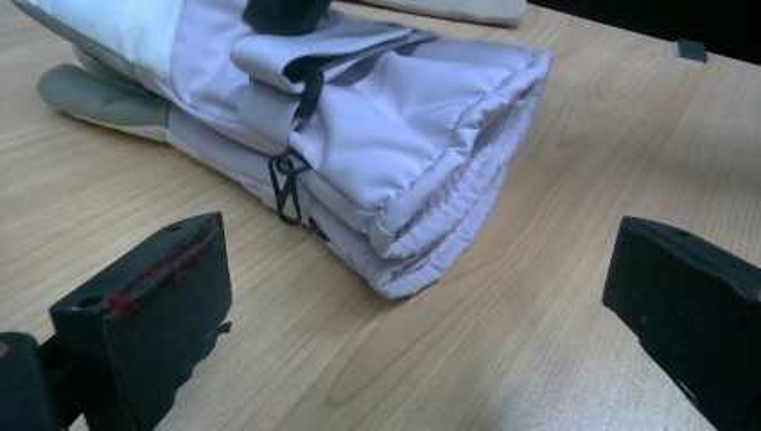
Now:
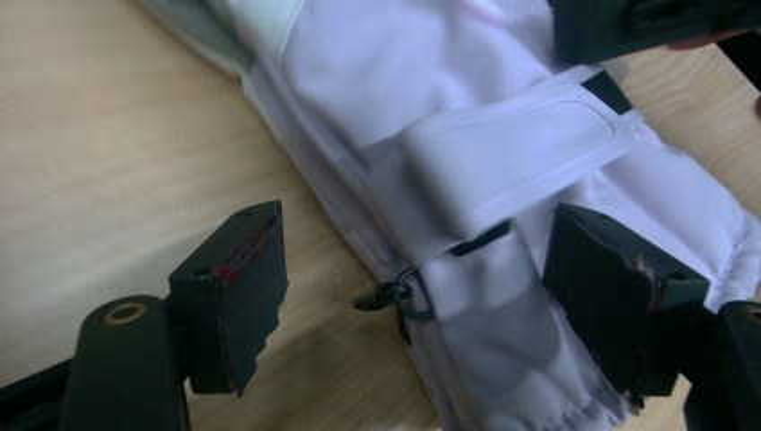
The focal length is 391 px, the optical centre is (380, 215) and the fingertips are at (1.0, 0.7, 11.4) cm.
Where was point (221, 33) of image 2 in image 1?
[145, 105]
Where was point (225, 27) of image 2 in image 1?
[144, 95]
